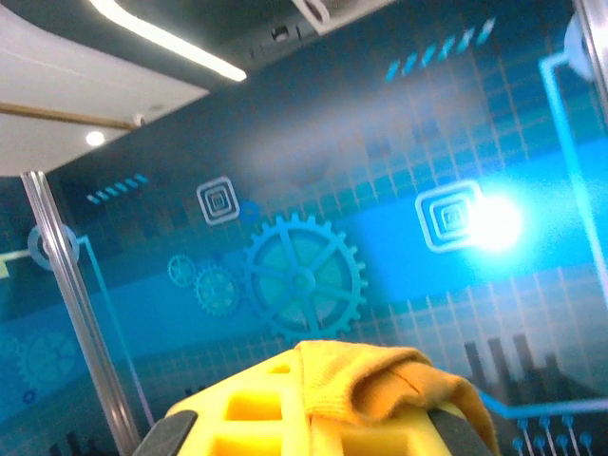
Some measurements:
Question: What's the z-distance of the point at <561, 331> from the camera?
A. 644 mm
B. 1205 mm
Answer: A

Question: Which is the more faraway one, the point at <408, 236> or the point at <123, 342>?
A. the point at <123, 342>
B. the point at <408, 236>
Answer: A

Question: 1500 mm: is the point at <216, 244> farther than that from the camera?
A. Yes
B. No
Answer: B

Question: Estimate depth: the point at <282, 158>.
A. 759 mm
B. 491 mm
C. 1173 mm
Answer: A

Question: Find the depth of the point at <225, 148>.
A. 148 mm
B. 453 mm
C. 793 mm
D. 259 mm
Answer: C

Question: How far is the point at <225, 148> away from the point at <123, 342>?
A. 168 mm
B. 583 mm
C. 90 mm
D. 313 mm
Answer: B

